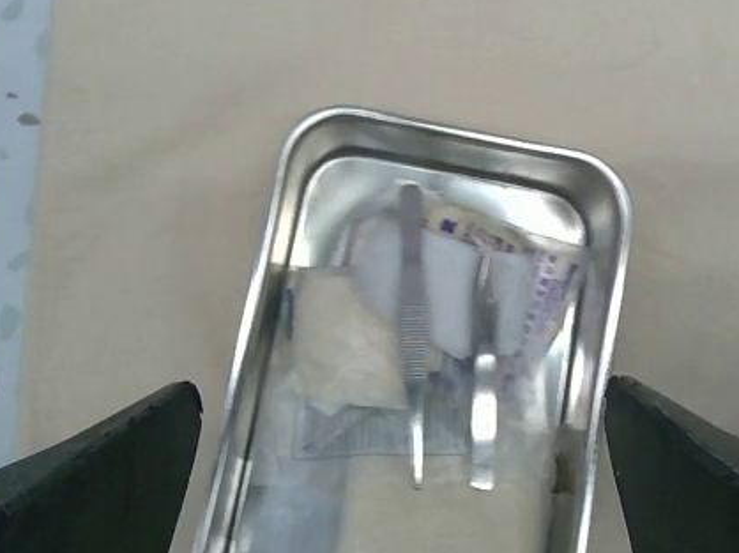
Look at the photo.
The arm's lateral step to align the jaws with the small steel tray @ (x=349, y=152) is 37 mm to the left.
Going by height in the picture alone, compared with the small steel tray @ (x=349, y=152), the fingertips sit lower.
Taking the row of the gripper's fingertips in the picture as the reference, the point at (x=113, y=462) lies below it.
